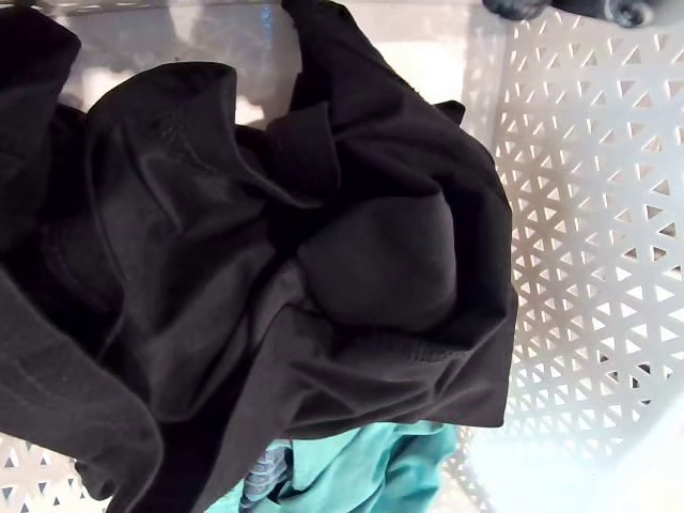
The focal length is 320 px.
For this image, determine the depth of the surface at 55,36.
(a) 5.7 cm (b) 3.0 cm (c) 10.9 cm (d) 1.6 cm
a
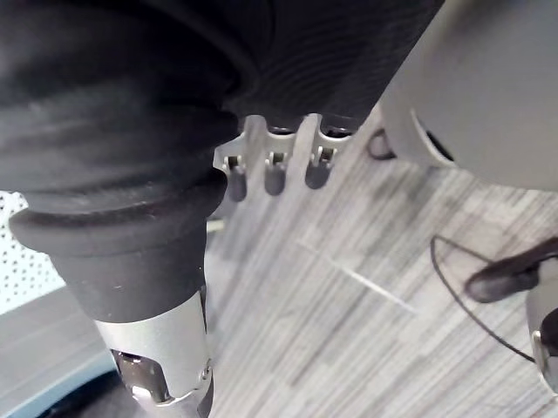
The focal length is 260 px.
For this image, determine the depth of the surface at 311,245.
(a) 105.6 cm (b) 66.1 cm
b
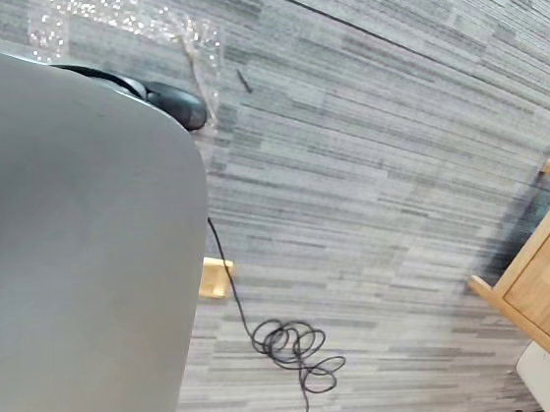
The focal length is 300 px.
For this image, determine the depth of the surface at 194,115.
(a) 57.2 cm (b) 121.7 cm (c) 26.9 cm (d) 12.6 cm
a
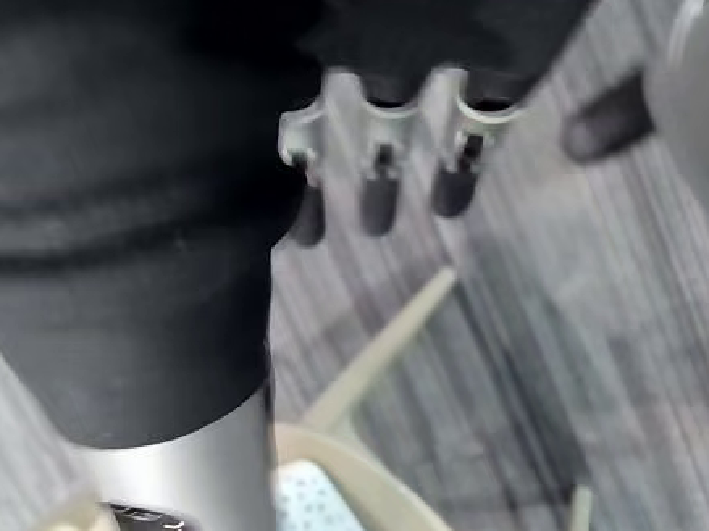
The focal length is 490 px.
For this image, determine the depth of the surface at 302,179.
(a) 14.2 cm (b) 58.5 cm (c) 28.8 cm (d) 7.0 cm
d
